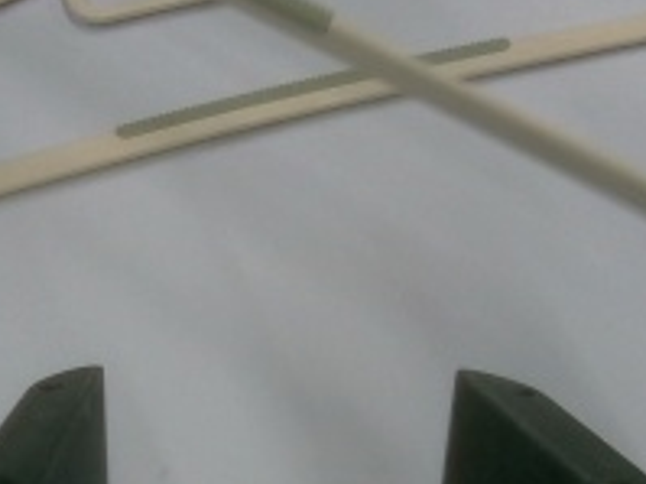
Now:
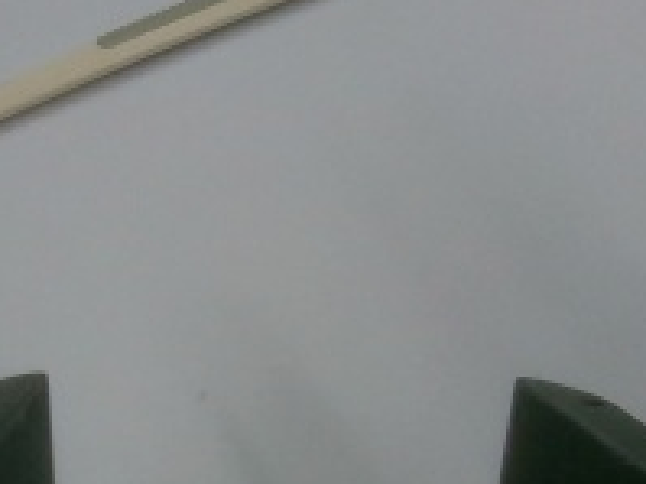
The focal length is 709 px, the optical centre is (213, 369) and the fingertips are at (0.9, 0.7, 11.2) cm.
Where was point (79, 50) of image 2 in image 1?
[99, 137]
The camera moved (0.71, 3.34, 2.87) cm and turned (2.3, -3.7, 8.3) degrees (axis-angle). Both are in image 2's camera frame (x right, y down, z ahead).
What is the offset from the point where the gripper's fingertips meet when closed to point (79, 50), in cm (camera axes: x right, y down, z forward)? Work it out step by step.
In image 1: (99, 137)
Lens distortion: small
Without the rotation = (99, 137) rotated by (-2.3, 3.7, -8.3) degrees = (117, 185)
Parallax in y = 185 - 50 = 135 px
Pixels from centre = 185 - 369 = -184 px
Depth = (focal length * move down - pixels from centre * move ahead) / parallax = (709 * 3.34 - (-184) * 2.87) / 135 = (2368.06 - (-528.08)) / 135 = 2896.14 / 135 = 21.5 cm
Right of the camera = (x - centre x) * depth / focal length = (79 - 213) * 21.5 / 709 = -4.1 cm
Down from the camera = (y - centre y) * depth / focal length = (50 - 369) * 21.5 / 709 = -9.7 cm
From the fingertips = (right, down, depth) - fingertips = (-4.1, -9.7, 21.5) - (0.9, 0.7, 11.2) = (-5.0, -10.4, 10.3) cm
Between the fingers? no
